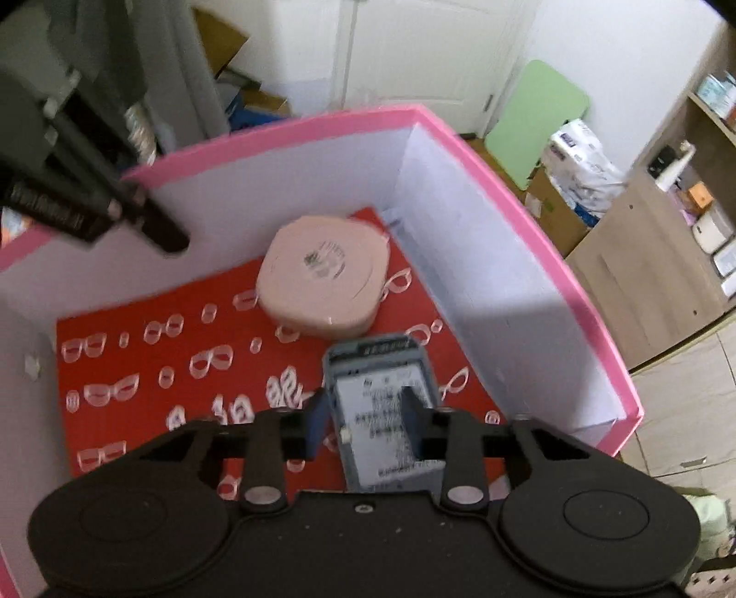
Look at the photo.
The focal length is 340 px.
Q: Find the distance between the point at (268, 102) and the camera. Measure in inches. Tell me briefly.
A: I'd say 38.7 inches.
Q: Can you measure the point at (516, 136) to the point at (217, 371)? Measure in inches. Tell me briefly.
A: approx 66.9 inches
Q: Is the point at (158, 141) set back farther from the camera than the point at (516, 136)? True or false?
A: false
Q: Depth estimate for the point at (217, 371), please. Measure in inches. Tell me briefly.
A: Its depth is about 7.6 inches.
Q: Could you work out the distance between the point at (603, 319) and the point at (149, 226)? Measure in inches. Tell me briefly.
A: They're about 48.8 inches apart.
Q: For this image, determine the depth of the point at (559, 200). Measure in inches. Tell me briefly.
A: 45.7 inches, roughly.
